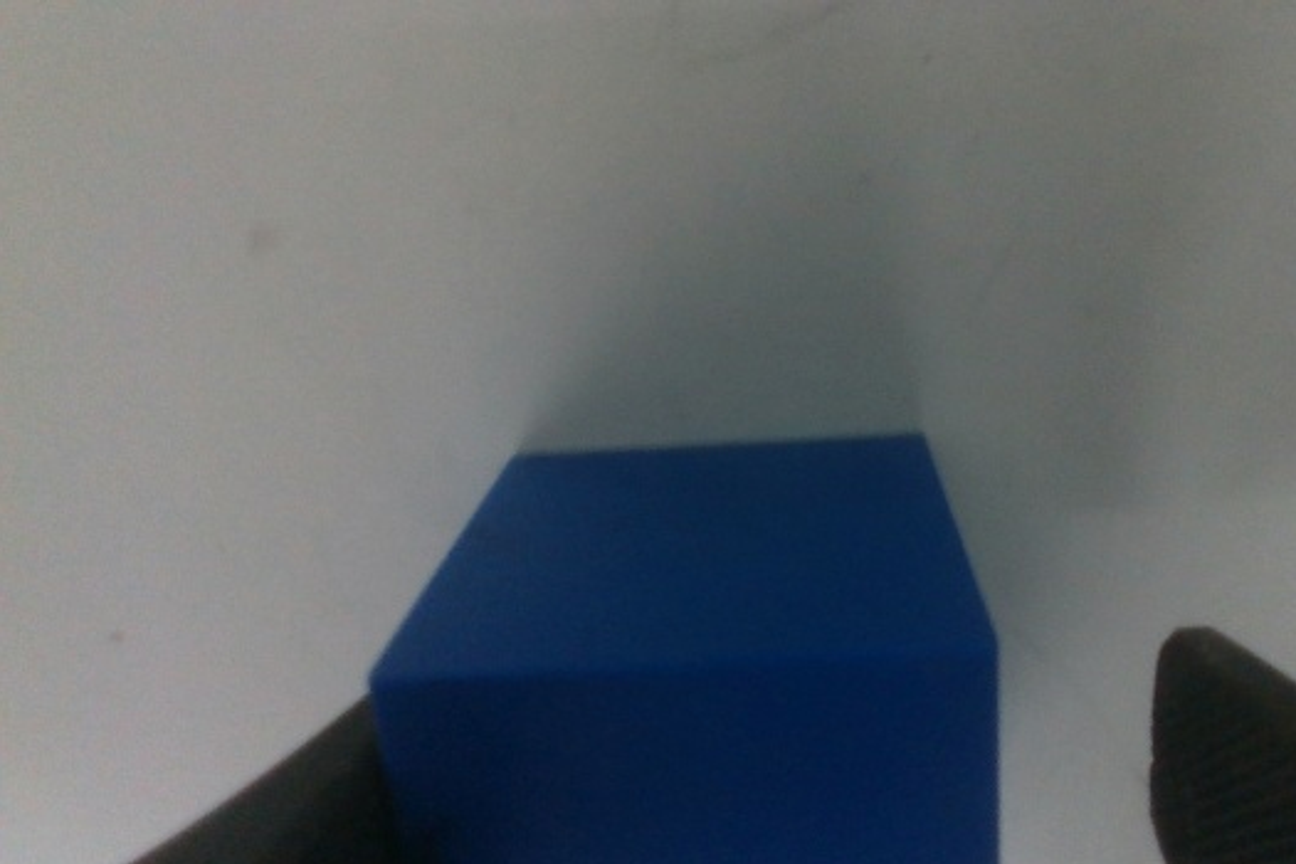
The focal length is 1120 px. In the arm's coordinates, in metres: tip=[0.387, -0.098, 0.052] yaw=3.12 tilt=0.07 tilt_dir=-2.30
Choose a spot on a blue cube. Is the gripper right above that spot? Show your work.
Blue cube: pixel (685, 675)
Spot straight below the gripper: (823, 736)
Offset right in the picture ≈ -0.012 m
Offset up in the picture ≈ 0.021 m
Picture right, in the arm's axes = (cos(yaw), sin(yaw)) = (cos(3.12), sin(3.12)) = (-1.000, 0.022)
Picture up, in the arm's axes = (-sin(yaw), cos(yaw)) = (-0.022, -1.000)
Move = offset right · picture right + offset up · picture up = -0.012 · (-1.000, 0.022) + 0.021 · (-0.022, -1.000) = (0.012, -0.021) m
Target = tip + move = (0.387, -0.098) + (0.012, -0.021) = (0.399, -0.119) m
Distance to move = √(0.012² + (-0.021)²) = 0.024 m
Lined up (within 0.02 m)? 0.024 ≥ 0.02, so no
